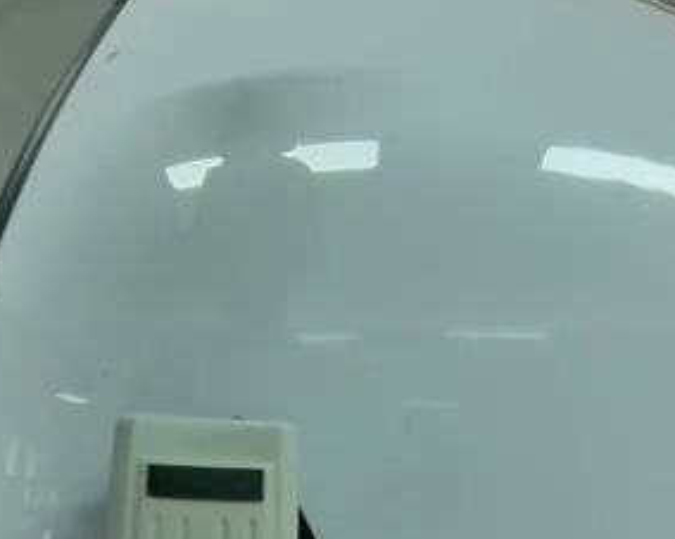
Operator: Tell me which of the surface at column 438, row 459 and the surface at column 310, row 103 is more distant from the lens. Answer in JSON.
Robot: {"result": "surface at column 310, row 103"}
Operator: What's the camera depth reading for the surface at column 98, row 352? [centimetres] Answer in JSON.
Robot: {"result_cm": 13.4}
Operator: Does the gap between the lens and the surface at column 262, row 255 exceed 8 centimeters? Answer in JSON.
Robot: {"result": true}
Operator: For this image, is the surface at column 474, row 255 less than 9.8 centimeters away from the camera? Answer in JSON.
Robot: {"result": false}
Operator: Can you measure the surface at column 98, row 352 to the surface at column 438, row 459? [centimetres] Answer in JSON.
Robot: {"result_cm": 14.8}
